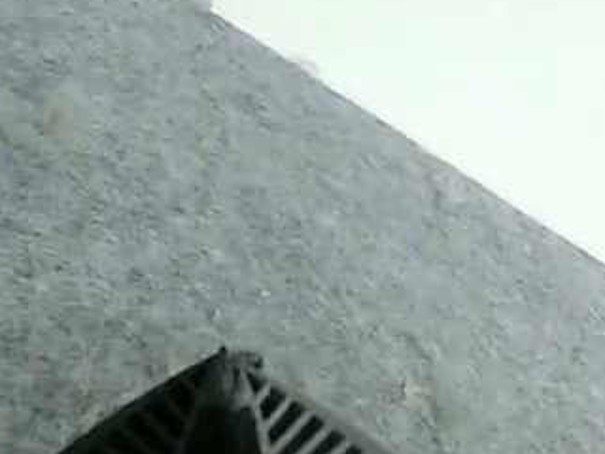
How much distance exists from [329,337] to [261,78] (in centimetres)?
15.7

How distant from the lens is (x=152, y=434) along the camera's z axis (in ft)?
0.373

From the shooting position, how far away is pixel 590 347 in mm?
431

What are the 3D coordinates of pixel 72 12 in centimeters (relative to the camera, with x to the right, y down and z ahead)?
(-9.9, -9.3, 36.8)

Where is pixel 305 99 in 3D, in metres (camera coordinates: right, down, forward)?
(0.001, -0.065, 0.436)

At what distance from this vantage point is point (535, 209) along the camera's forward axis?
19.49 inches

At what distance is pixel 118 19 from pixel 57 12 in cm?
3.1

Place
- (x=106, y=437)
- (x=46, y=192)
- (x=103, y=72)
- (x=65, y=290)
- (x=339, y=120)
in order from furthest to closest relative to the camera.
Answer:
(x=339, y=120) > (x=103, y=72) > (x=46, y=192) > (x=65, y=290) > (x=106, y=437)

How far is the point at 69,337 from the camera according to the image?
0.250 meters

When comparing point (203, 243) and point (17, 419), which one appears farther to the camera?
point (203, 243)

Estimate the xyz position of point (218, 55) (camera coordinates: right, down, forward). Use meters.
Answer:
(-0.041, -0.083, 0.414)

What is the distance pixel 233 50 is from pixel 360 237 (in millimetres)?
120

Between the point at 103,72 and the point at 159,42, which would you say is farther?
the point at 159,42

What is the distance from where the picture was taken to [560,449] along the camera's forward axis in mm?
357

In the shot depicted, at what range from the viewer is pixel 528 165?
479mm

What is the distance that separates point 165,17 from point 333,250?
144mm

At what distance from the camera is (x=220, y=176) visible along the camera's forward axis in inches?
13.72

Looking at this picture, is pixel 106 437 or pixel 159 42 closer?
pixel 106 437

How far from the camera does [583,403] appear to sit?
0.391m

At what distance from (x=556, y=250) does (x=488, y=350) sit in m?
0.128

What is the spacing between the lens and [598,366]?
423 millimetres

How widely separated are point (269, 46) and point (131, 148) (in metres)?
0.146

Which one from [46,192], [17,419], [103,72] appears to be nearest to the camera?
[17,419]
